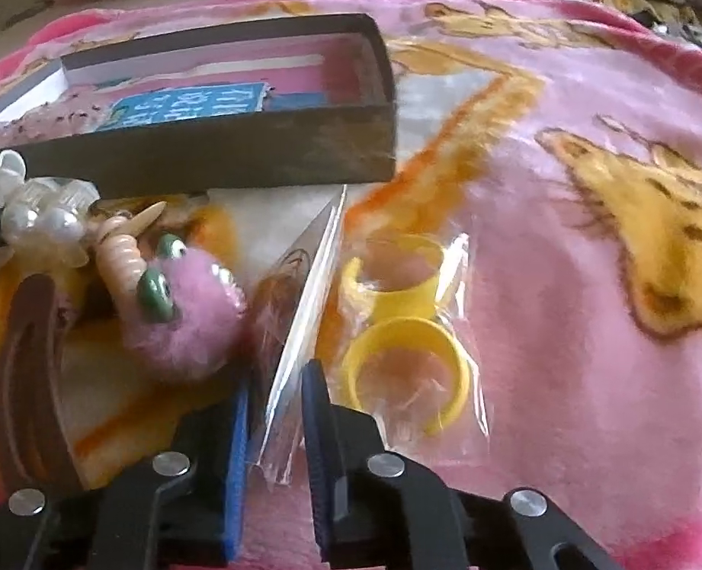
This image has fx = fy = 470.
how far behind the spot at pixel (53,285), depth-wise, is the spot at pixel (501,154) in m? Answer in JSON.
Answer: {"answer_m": 0.07}
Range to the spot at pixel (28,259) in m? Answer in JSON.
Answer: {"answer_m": 0.18}
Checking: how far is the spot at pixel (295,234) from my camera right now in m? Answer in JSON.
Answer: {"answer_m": 0.18}
